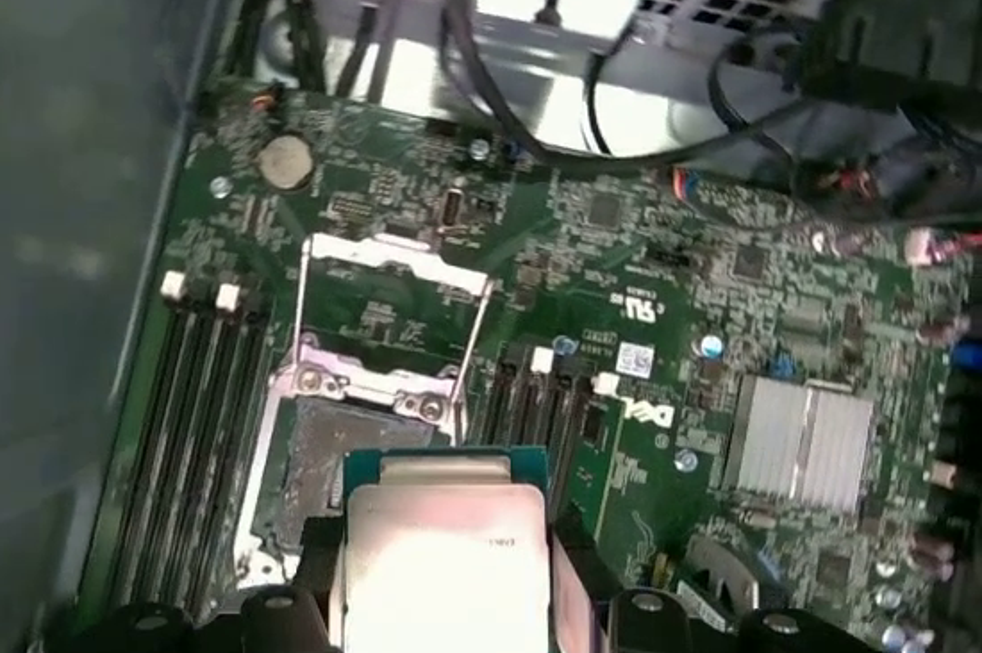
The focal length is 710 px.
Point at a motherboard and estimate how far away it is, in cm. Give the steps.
Position in the image: (377, 279)
Edges: (138, 347), (927, 479)
Apparent span = sqrt((927 - 138)**2 + (479 - 347)**2) = 800 px
Real span ~ 30.1 cm
Depth = focal length * real span / apparent span = 710 * 30.1 / 800 = 26.7 cm
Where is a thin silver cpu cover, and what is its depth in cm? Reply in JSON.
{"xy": [443, 562], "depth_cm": 14.7}
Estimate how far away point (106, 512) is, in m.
0.264
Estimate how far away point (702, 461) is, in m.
0.264
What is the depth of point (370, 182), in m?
0.274
